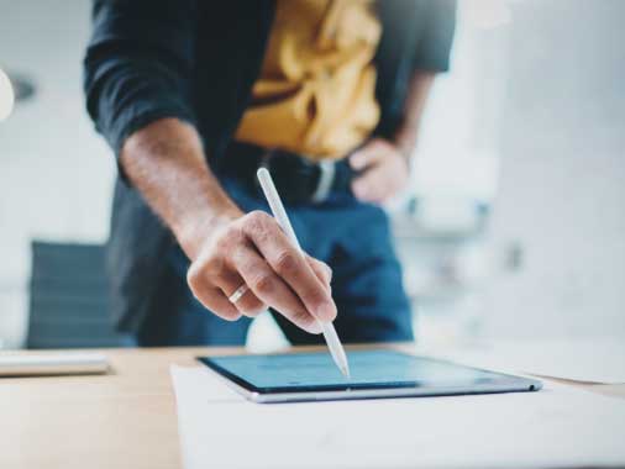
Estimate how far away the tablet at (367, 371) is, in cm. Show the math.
Edges: (240, 390), (540, 382)
Physical span: about 24.4 cm
Apparent span = sqrt((540 - 240)^2 + (390 - 382)^2) = 300 px
Focal length: about 630 px
Depth = focal length * physical span / apparent span = 630 * 24.4 / 300 = 51.2 cm
